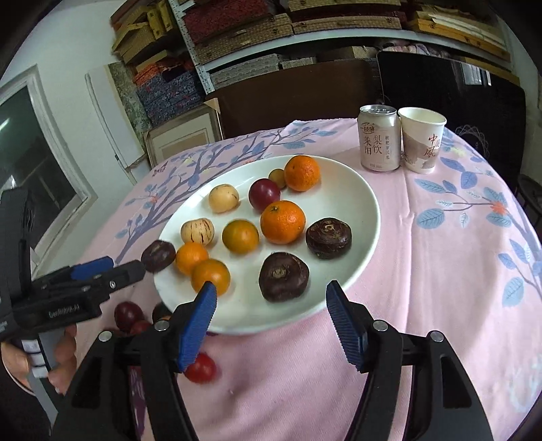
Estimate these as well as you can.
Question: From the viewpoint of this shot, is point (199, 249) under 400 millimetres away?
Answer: Yep.

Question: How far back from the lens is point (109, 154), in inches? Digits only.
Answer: 39.3

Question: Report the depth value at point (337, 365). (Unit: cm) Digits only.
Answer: 12.5

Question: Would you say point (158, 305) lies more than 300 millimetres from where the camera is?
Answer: Nope.

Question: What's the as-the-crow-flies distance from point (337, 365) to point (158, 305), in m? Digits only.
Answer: 0.173

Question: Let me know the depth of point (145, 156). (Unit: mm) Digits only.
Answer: 1275

